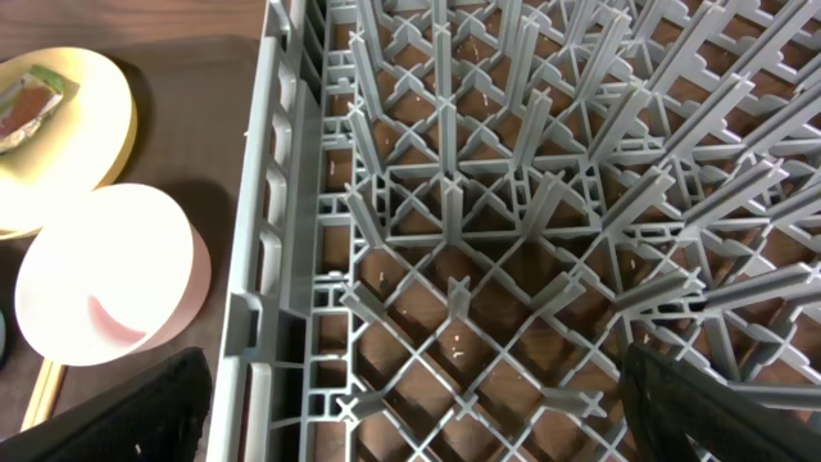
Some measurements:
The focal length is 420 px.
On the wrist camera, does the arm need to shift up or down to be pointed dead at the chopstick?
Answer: down
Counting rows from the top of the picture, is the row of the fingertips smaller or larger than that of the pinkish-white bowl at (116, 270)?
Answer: larger
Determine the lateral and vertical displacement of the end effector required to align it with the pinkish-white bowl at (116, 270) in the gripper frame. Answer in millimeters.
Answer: 217 mm to the left; 84 mm down
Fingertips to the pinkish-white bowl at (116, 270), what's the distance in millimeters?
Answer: 303 mm
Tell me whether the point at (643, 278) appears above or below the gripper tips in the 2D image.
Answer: above
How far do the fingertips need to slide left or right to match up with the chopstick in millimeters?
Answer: 253 mm to the left
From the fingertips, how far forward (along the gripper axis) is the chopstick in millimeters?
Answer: 141 mm
